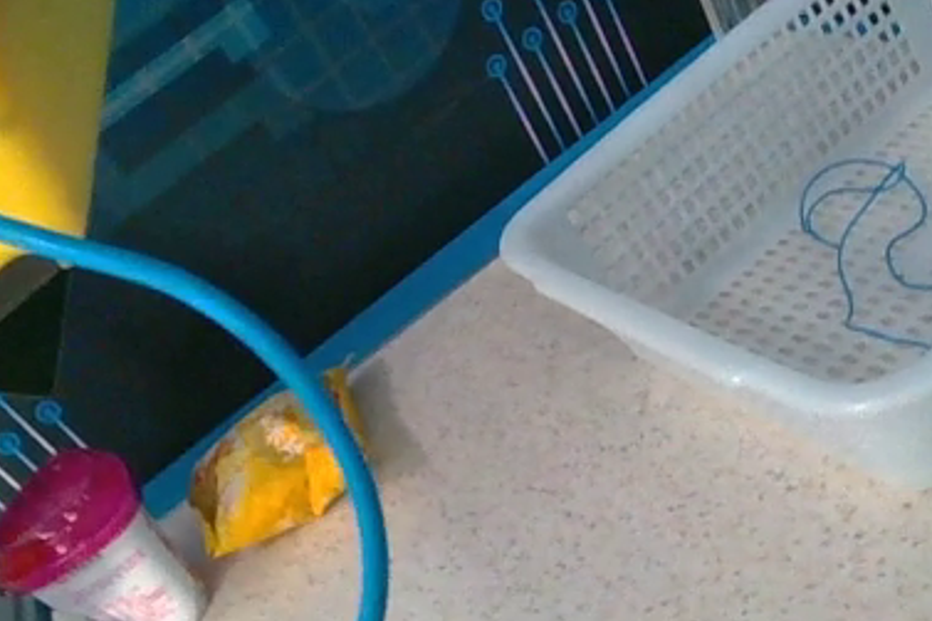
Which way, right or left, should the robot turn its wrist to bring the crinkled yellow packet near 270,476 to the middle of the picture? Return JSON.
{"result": "left"}

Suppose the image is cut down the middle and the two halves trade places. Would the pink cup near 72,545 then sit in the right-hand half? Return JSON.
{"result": "yes"}

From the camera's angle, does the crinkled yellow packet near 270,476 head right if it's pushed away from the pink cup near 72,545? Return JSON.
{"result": "yes"}

